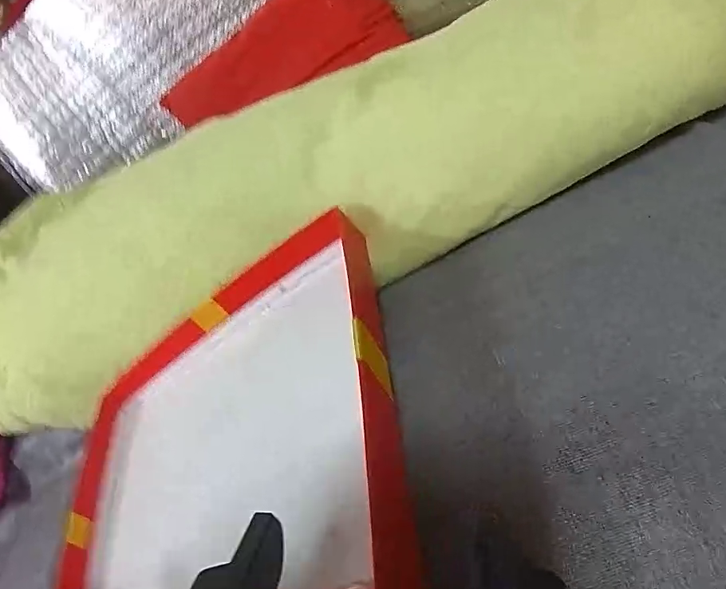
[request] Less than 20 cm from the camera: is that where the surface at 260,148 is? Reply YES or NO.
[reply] NO
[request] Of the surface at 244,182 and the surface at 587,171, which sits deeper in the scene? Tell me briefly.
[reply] The surface at 244,182.
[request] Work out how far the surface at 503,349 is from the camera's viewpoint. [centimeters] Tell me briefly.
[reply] Looks like 21.5 cm.
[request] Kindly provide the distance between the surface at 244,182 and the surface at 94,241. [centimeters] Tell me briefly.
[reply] Best guess: 13.5 cm.
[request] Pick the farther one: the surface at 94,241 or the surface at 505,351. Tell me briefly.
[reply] the surface at 94,241
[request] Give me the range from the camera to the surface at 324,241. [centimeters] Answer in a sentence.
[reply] It's roughly 31.4 cm from the lens.
